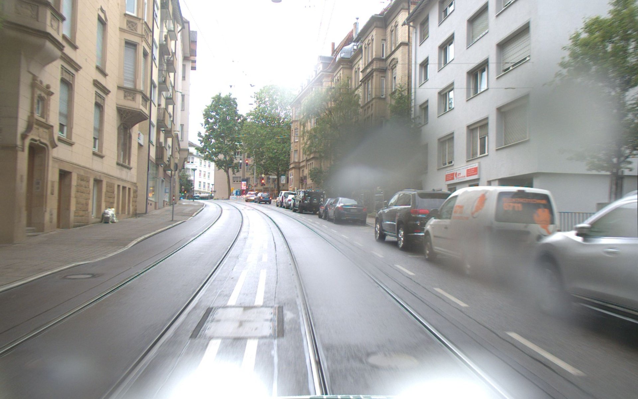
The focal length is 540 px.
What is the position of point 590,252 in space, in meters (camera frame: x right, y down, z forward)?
(3.30, 0.66, 6.63)

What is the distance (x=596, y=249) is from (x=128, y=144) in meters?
26.4

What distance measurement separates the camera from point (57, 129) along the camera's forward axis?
1902cm

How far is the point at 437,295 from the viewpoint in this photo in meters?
8.80

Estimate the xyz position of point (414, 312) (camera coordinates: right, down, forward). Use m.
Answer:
(1.26, 1.53, 7.44)

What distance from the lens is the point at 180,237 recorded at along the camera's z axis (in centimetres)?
1999

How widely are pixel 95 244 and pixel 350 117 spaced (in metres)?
38.9

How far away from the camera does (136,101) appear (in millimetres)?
27274

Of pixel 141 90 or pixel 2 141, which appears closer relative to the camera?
pixel 2 141

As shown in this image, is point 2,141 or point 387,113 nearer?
point 2,141

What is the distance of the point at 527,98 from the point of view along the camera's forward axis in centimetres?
2295

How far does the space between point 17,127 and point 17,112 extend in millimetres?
427

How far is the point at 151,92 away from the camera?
114 ft

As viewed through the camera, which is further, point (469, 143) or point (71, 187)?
point (469, 143)

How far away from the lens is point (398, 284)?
9.71 metres

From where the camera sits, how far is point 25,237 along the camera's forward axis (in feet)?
54.1

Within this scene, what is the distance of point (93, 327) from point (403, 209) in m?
11.2

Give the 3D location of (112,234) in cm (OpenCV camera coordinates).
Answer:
(-774, 135, 1962)

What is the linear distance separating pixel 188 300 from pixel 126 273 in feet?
11.2

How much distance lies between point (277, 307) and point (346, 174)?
46.0 meters

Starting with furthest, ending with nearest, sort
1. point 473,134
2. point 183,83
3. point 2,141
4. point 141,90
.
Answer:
point 183,83 → point 473,134 → point 141,90 → point 2,141

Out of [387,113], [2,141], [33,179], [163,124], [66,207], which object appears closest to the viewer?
[2,141]

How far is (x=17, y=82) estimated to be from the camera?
16.2m
